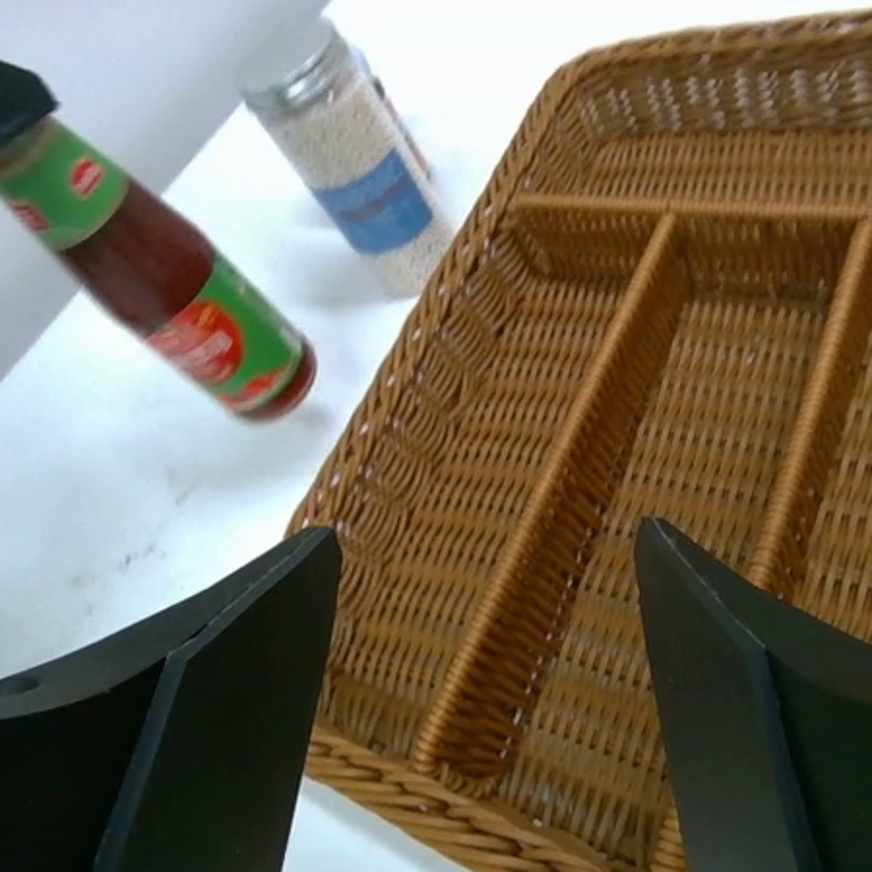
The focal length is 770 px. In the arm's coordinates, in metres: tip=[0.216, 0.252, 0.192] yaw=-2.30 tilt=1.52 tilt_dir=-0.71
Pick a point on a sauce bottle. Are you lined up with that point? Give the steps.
Sauce bottle: pixel (140, 258)
Where the gripper would land if lowered vertically: (674, 747)
Gap right in the image ≈ -0.156 m
Gap up in the image ≈ 0.167 m
Image right, in the arm's axes = (cos(yaw), sin(yaw)) = (cos(-2.30), sin(-2.30)) = (-0.666, -0.746)
Image up, in the arm's axes = (-sin(yaw), cos(yaw)) = (0.746, -0.666)
Move = gap right * image right + gap up * image up = -0.156 * (-0.666, -0.746) + 0.167 * (0.746, -0.666) = (0.228, 0.005) m
Target = tip + move = (0.216, 0.252) + (0.228, 0.005) = (0.444, 0.257) m
Distance to move = sqrt(0.228^2 + 0.005^2) = 0.228 m
Lined up (within 0.02 m)? 0.228 >= 0.02, so no
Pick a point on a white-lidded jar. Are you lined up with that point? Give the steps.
White-lidded jar: pixel (311, 93)
Where the gripper would land if lowered vertically: (674, 747)
Gap right in the image ≈ -0.104 m
Gap up in the image ≈ 0.277 m
Image right, in the arm's axes = (cos(yaw), sin(yaw)) = (cos(-2.30), sin(-2.30)) = (-0.666, -0.746)
Image up, in the arm's axes = (-sin(yaw), cos(yaw)) = (0.746, -0.666)
Move = gap right * image right + gap up * image up = -0.104 * (-0.666, -0.746) + 0.277 * (0.746, -0.666) = (0.276, -0.107) m
Target = tip + move = (0.216, 0.252) + (0.276, -0.107) = (0.492, 0.145) m
Distance to move = sqrt(0.276^2 + (-0.107)^2) = 0.296 m
Lined up (within 0.02 m)? 0.296 >= 0.02, so no
